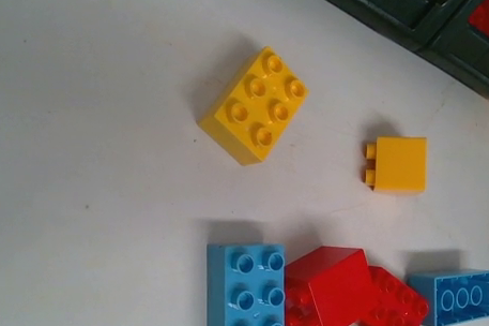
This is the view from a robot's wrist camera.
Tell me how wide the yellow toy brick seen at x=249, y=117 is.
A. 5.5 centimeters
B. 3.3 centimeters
B. 3.3 centimeters
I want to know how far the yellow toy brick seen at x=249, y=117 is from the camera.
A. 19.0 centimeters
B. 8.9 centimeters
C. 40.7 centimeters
A. 19.0 centimeters
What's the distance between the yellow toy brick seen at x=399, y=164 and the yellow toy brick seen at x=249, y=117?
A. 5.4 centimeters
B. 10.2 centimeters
B. 10.2 centimeters
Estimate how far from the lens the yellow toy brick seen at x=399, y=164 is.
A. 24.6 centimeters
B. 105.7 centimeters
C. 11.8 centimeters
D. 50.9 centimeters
A. 24.6 centimeters
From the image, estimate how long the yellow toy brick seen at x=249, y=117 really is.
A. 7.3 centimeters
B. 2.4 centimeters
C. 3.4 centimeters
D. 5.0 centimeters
D. 5.0 centimeters
